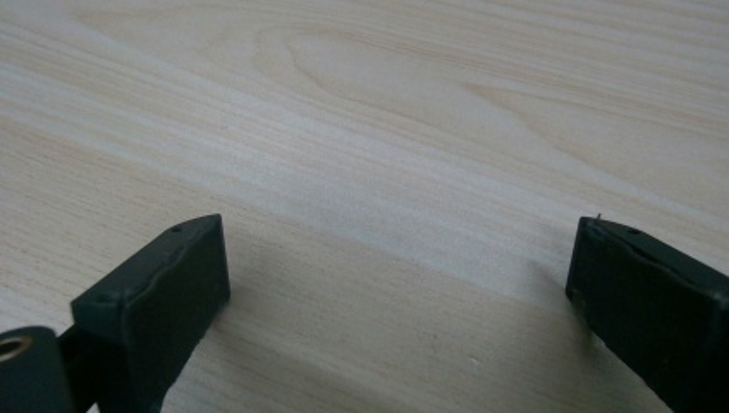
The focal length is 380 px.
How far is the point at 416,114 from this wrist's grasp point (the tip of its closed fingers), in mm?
42

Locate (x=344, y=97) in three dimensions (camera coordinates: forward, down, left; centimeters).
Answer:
(13.1, -3.8, 0.7)

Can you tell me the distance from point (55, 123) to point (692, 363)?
0.18 m

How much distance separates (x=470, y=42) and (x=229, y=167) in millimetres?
101

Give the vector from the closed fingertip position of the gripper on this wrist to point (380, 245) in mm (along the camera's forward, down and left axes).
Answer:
(-7, 4, 4)

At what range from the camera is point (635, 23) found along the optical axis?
14.9 cm

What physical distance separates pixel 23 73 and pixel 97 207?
0.07 metres

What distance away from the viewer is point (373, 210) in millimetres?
111

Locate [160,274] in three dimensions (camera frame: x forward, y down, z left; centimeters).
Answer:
(6.1, 1.1, 3.4)

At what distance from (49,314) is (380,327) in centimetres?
8.7

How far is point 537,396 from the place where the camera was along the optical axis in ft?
0.29

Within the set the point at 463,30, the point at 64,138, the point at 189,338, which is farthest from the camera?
the point at 463,30

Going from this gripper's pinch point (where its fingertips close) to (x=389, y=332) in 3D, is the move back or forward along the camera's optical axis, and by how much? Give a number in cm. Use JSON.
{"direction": "back", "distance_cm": 1.8}

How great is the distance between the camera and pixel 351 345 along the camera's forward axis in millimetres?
94

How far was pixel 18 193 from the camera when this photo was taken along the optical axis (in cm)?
11.4

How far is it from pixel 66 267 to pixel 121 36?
0.312 feet

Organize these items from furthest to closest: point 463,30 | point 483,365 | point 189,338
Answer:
point 463,30
point 483,365
point 189,338

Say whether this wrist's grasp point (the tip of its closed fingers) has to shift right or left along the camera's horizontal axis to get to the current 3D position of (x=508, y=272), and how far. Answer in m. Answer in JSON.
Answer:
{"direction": "right", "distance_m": 0.031}

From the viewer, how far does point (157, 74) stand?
136 millimetres

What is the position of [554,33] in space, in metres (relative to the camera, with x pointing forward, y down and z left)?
(0.146, -0.068, -0.075)

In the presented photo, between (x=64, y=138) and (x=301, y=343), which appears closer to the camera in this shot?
(x=301, y=343)

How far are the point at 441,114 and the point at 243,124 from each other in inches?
2.64

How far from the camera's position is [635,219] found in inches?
4.32

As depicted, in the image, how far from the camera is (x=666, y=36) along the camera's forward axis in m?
0.15

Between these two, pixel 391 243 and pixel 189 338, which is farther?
pixel 391 243

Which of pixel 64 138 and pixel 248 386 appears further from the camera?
pixel 64 138

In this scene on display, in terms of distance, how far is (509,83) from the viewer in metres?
0.13
